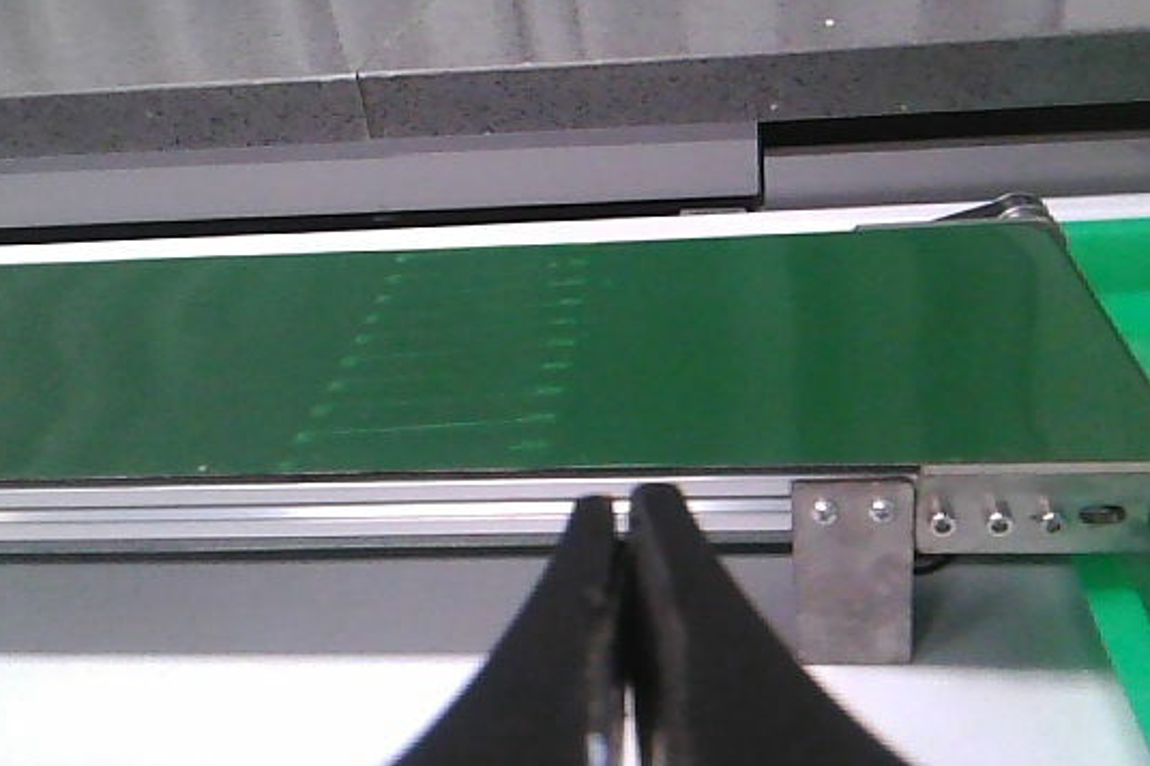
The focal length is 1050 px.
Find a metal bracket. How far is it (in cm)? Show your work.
Location: (850, 522)
Endpoints: (797, 567), (912, 567)
Size in the image = 912 − 797 = 115 px
True size ≈ 3.2 cm
Depth = focal length × true size / size in the image = 1050 × 3.2 / 115 = 29.2 cm
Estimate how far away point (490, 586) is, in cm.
36.0
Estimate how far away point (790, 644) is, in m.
0.323
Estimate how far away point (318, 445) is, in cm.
32.0
